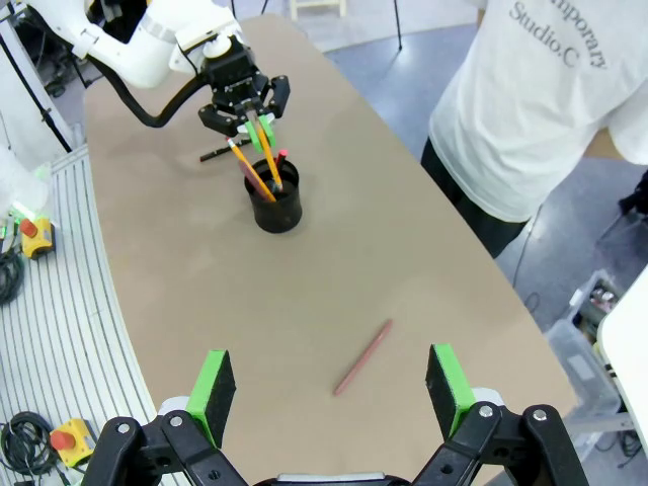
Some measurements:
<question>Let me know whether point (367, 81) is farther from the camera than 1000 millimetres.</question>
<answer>yes</answer>
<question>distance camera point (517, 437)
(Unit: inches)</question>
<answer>3.2 inches</answer>
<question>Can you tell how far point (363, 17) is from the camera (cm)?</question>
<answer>249.9 centimetres</answer>
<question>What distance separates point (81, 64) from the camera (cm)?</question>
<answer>222.3 centimetres</answer>
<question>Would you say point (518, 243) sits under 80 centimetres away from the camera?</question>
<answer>no</answer>
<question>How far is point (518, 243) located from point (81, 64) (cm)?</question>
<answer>333.9 centimetres</answer>
